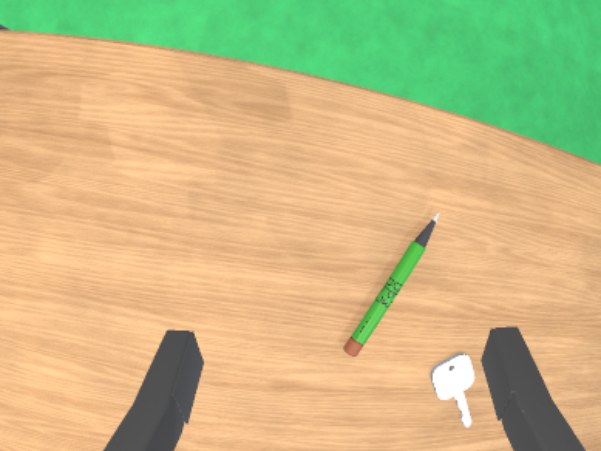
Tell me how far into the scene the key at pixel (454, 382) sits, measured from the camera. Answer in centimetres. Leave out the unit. 25.4
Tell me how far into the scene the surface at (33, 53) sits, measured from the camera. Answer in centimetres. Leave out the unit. 18.7
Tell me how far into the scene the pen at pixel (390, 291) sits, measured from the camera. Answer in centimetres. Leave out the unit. 23.0
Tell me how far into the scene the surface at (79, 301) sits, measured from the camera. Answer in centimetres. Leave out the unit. 21.2
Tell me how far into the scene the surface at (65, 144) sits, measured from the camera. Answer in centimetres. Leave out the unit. 19.8
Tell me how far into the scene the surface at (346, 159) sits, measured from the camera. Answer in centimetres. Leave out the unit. 22.3
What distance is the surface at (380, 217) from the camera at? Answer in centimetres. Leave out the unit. 23.1
